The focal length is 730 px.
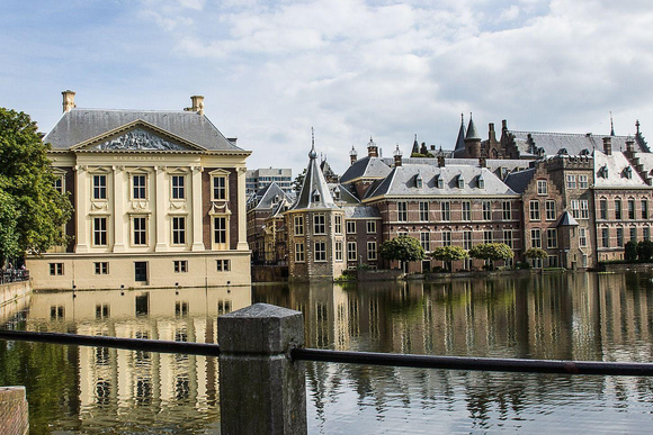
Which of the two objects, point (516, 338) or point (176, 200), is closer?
point (516, 338)

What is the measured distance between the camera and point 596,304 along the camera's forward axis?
113 ft

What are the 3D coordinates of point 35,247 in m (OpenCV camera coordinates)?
(-19.53, 2.04, 48.82)

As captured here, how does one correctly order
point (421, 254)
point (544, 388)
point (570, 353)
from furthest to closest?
point (421, 254), point (570, 353), point (544, 388)

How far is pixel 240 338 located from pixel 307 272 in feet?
219

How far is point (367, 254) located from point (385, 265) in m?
2.92

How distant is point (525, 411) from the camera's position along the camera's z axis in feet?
41.6

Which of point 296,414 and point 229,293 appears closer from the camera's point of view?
point 296,414

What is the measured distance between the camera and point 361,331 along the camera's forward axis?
984 inches

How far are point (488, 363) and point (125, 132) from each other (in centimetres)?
5706

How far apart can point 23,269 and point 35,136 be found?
54.3ft

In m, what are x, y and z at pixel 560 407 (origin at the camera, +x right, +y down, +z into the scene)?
(4.08, 3.32, 12.98)

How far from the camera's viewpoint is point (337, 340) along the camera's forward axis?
22.4 m

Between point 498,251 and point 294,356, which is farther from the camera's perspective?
point 498,251

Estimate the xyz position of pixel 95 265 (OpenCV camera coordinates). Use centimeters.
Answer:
(-1817, 380, 5726)

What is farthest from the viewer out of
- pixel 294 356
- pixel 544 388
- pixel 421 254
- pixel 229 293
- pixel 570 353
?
pixel 421 254

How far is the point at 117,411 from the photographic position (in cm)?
1276

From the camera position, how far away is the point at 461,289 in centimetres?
5148

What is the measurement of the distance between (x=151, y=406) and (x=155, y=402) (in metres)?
0.26

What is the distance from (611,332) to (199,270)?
4043 cm

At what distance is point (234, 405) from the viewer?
12.6ft

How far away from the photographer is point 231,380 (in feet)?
12.6

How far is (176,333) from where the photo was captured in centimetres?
2452
